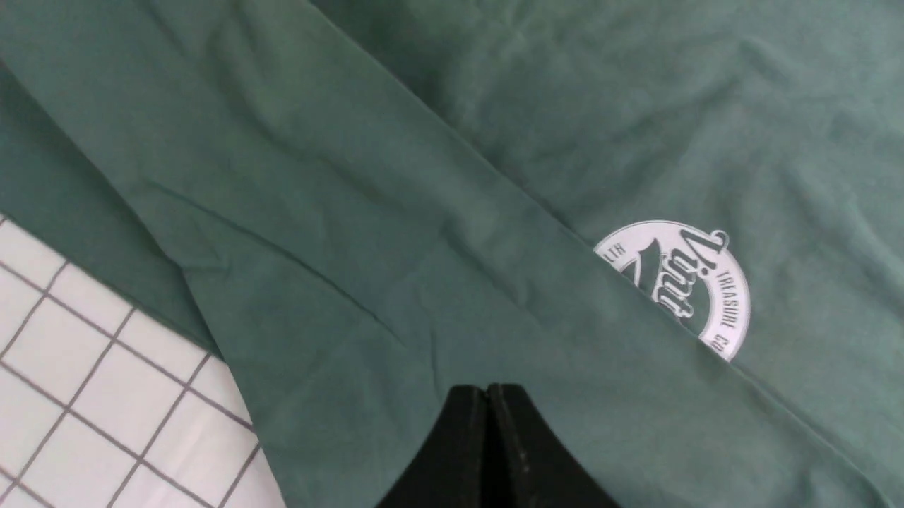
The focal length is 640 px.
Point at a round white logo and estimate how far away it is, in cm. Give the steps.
Pixel: (676, 262)
Edges: (636, 223), (749, 316)
Apparent size = sqrt((749 - 636)**2 + (316 - 223)**2) = 146 px
True size ~ 6.9 cm
Depth = focal length * true size / apparent size = 640 * 6.9 / 146 = 30.2 cm
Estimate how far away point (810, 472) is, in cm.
28.9
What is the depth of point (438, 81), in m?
0.344
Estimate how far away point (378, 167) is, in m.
0.338
